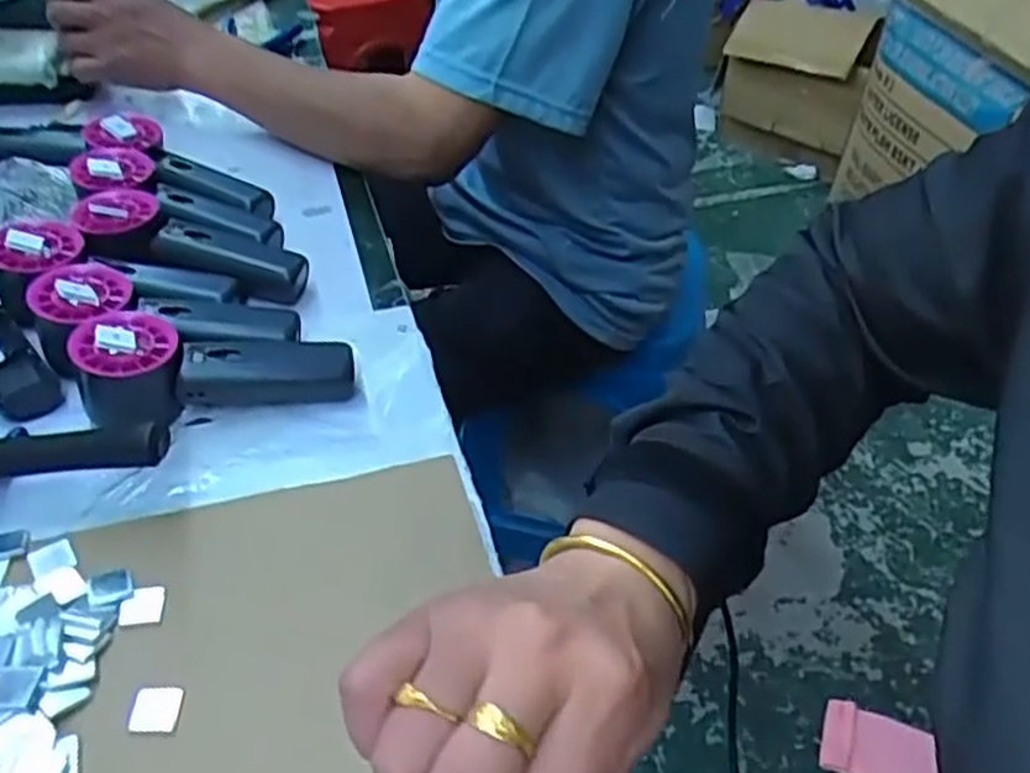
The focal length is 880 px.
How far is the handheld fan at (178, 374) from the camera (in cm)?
53.3
